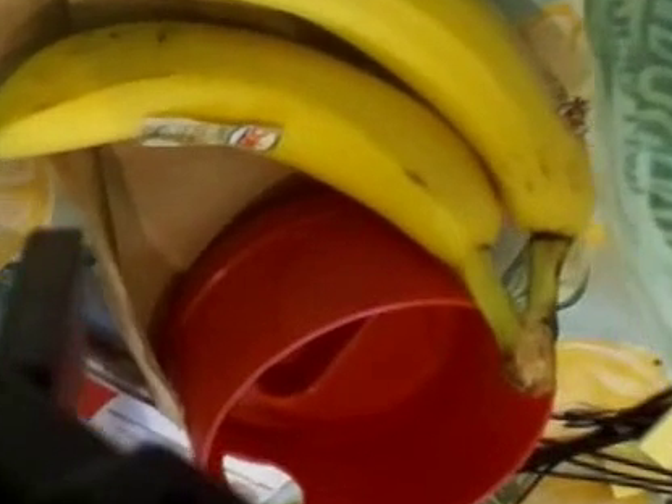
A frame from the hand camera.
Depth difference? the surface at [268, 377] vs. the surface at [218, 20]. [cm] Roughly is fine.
8
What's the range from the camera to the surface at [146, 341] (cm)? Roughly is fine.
38
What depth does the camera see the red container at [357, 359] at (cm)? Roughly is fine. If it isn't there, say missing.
46
